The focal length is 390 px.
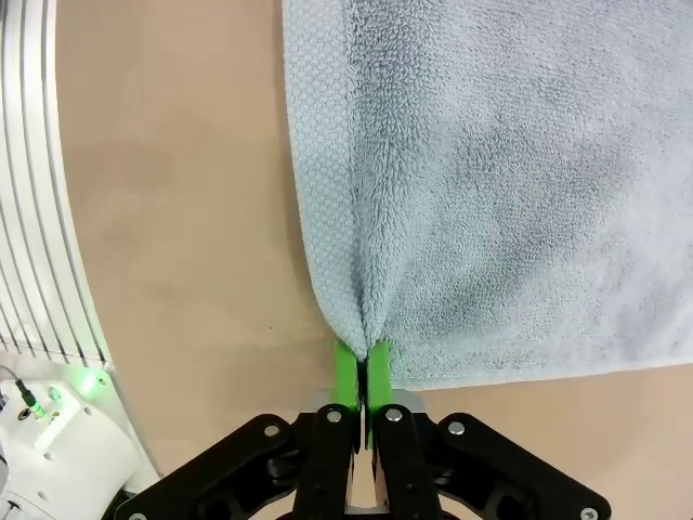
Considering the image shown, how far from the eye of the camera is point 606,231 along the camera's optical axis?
0.125 m

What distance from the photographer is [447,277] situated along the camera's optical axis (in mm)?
131

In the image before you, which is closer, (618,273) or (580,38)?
(580,38)

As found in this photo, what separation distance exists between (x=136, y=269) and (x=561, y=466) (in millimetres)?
252

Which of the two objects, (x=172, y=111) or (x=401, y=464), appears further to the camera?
(x=172, y=111)

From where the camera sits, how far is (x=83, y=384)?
0.341 meters

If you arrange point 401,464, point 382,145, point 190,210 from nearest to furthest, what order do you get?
point 401,464 → point 382,145 → point 190,210

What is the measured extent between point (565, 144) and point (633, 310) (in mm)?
92

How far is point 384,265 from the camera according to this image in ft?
0.414

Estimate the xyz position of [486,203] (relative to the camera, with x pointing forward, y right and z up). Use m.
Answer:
(0.121, 0.045, 0.021)

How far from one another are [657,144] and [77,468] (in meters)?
0.502

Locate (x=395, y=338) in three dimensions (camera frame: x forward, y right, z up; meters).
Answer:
(0.141, 0.017, -0.026)

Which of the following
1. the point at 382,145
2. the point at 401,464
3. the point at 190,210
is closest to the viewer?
the point at 401,464

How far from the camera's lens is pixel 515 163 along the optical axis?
115 millimetres

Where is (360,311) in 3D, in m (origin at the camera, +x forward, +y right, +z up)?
(0.132, 0.004, -0.015)

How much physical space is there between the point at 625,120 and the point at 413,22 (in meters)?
0.080

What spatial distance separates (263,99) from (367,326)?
0.272 feet

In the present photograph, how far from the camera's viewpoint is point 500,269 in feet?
0.426

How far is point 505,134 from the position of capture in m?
0.111

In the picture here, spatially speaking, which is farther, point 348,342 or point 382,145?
point 348,342

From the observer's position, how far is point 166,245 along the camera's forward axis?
5.44 inches

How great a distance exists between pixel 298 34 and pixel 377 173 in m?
0.050

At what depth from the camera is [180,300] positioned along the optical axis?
0.487ft
